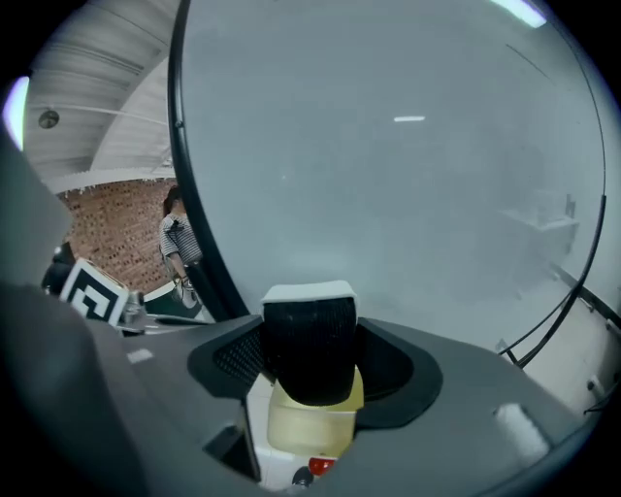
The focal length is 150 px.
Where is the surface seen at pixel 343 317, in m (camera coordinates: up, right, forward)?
(-0.037, 0.016, 0.072)

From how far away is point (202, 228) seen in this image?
105mm

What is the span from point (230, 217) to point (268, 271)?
0.169 ft

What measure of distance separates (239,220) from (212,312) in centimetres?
10.3

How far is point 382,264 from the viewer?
107 mm

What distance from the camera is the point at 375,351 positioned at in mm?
61

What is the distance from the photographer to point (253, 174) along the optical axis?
0.091 meters

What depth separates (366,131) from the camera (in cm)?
7.7

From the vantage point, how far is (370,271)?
0.109m

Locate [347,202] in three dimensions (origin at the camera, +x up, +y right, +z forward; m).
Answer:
(0.030, 0.024, 0.094)

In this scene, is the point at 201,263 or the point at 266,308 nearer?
the point at 266,308

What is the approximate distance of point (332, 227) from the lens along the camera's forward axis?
0.101 meters

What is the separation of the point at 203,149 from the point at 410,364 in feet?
0.572

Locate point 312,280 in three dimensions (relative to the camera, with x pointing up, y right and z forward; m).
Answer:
(-0.027, 0.001, 0.116)

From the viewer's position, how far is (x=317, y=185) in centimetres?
9.2

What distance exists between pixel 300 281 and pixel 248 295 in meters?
0.054

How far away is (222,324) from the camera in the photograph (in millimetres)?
65

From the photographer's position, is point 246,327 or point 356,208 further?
point 356,208

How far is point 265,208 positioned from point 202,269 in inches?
3.14
